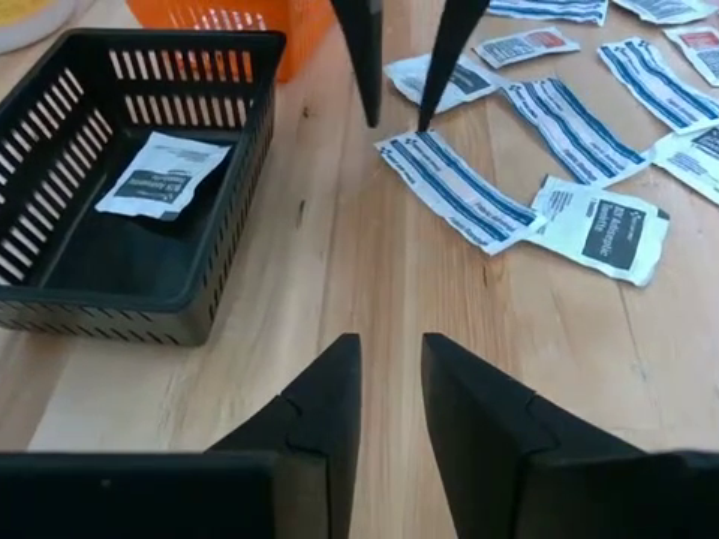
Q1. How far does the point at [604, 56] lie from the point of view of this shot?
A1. 30.2 centimetres

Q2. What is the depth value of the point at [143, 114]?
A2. 25.9 centimetres

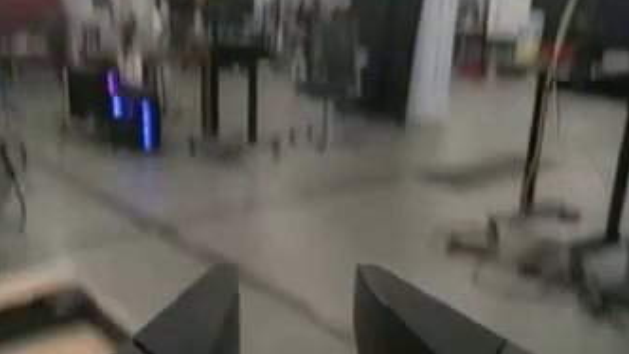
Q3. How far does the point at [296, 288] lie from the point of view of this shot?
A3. 275.6 centimetres

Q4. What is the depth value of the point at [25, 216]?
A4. 336.4 centimetres

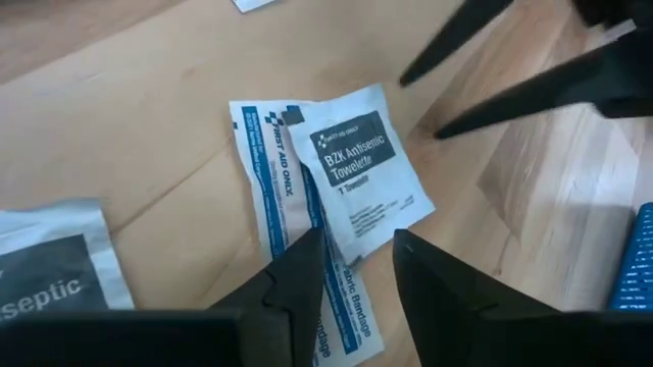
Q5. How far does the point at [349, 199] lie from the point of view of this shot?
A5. 11.3 centimetres

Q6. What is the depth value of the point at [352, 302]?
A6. 10.6 centimetres

